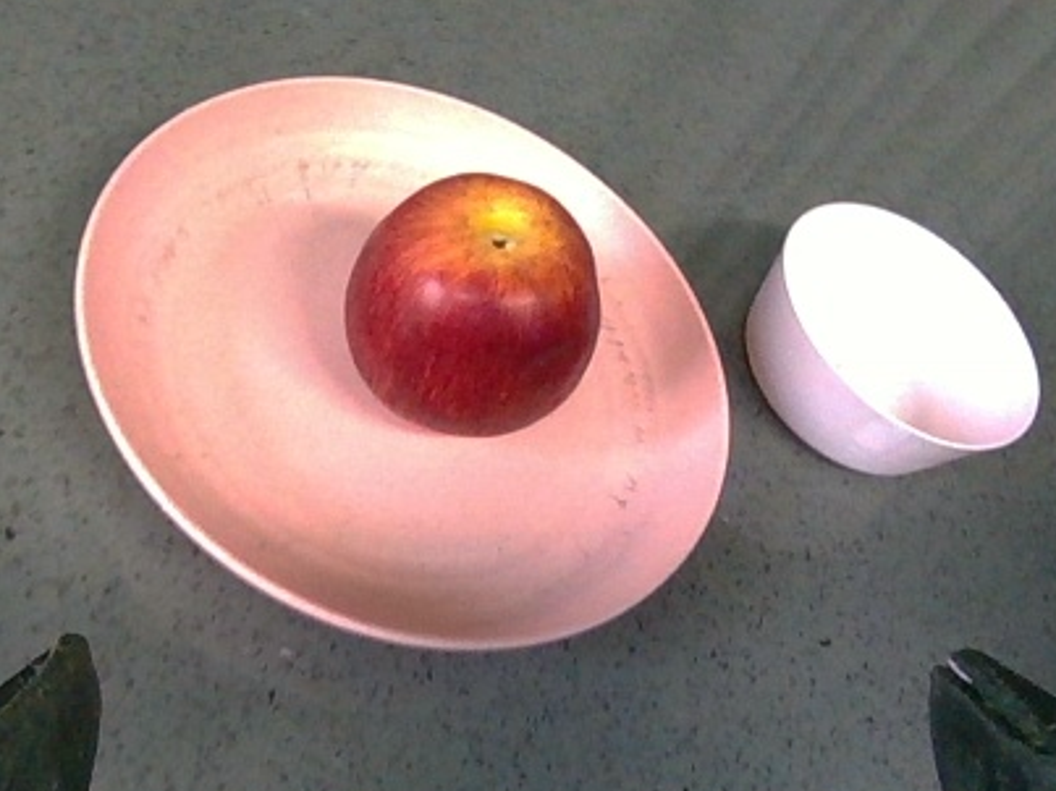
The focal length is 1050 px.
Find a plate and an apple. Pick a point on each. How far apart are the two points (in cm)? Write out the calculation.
Plate: pixel (389, 527), depth: about 32.3 cm
Apple: pixel (475, 289), depth: about 29.8 cm
Offset across the image: about 7.4 cm
Depth offset = 32.3 - 29.8 = 2.5 cm
Straight-line distance = sqrt(offset across the image^2 + depth offset^2) = sqrt(7.4^2 + 2.5^2) = 7.8 cm
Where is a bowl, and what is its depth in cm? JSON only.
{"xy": [889, 349], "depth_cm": 44.8}
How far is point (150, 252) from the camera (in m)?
0.34
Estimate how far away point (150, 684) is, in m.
0.28
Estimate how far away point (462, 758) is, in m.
0.29
